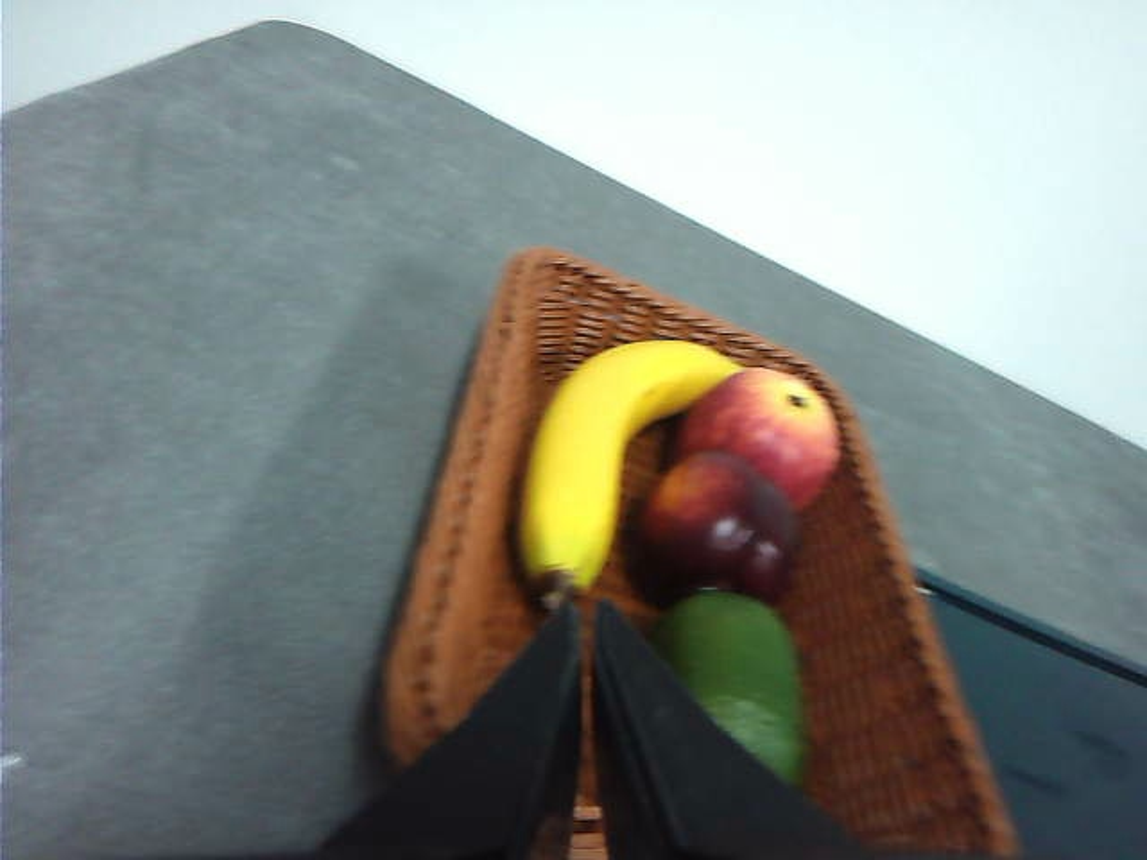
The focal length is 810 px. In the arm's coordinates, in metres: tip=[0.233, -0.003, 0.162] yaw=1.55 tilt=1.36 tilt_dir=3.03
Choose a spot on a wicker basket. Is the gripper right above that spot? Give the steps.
Wicker basket: at (450, 574)
Where the gripper would land: below the image
Gap right in the image ≈ -0.009 m
Gap up in the image ≈ 0.081 m
Image right, in the arm's axes = (cos(yaw), sin(yaw)) = (cos(1.55), sin(1.55)) = (0.021, 1.000)
Image up, in the arm's axes = (-sin(yaw), cos(yaw)) = (-1.000, 0.021)
Move = gap right · image right + gap up · image up = -0.009 · (0.021, 1.000) + 0.081 · (-1.000, 0.021) = (-0.081, -0.007) m
Goal = tip + move = (0.233, -0.003) + (-0.081, -0.007) = (0.152, -0.010) m
Distance to move = √((-0.081)² + (-0.007)²) = 0.081 m
Lined up (within 0.02 m)? 0.081 ≥ 0.02, so no
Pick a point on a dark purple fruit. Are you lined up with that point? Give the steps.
Dark purple fruit: at (721, 524)
Where the gripper would land: below the image
Gap right in the image ≈ 0.087 m
Gap up in the image ≈ 0.146 m
Image right, in the arm's axes = (cos(yaw), sin(yaw)) = (cos(1.55), sin(1.55)) = (0.021, 1.000)
Image up, in the arm's axes = (-sin(yaw), cos(yaw)) = (-1.000, 0.021)
Move = gap right · image right + gap up · image up = 0.087 · (0.021, 1.000) + 0.146 · (-1.000, 0.021) = (-0.144, 0.090) m
Goal = tip + move = (0.233, -0.003) + (-0.144, 0.090) = (0.089, 0.087) m
Distance to move = √((-0.144)² + 0.090²) = 0.170 m
Lined up (within 0.02 m)? 0.170 ≥ 0.02, so no
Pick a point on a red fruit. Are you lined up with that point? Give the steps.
Red fruit: at (762, 432)
Where the gripper would land: below the image
Gap right in the image ≈ 0.108 m
Gap up in the image ≈ 0.201 m
Image right, in the arm's axes = (cos(yaw), sin(yaw)) = (cos(1.55), sin(1.55)) = (0.021, 1.000)
Image up, in the arm's axes = (-sin(yaw), cos(yaw)) = (-1.000, 0.021)
Move = gap right · image right + gap up · image up = 0.108 · (0.021, 1.000) + 0.201 · (-1.000, 0.021) = (-0.199, 0.112) m
Goal = tip + move = (0.233, -0.003) + (-0.199, 0.112) = (0.034, 0.109) m
Distance to move = √((-0.199)² + 0.112²) = 0.228 m
Lined up (within 0.02 m)? 0.228 ≥ 0.02, so no
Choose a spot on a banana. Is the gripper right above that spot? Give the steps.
Banana: at (601, 439)
Where the gripper would land: below the image
Gap right in the image ≈ 0.040 m
Gap up in the image ≈ 0.179 m
Image right, in the arm's axes = (cos(yaw), sin(yaw)) = (cos(1.55), sin(1.55)) = (0.021, 1.000)
Image up, in the arm's axes = (-sin(yaw), cos(yaw)) = (-1.000, 0.021)
Move = gap right · image right + gap up · image up = 0.040 · (0.021, 1.000) + 0.179 · (-1.000, 0.021) = (-0.178, 0.044) m
Goal = tip + move = (0.233, -0.003) + (-0.178, 0.044) = (0.055, 0.041) m
Distance to move = √((-0.178)² + 0.044²) = 0.183 m
Lined up (within 0.02 m)? 0.183 ≥ 0.02, so no
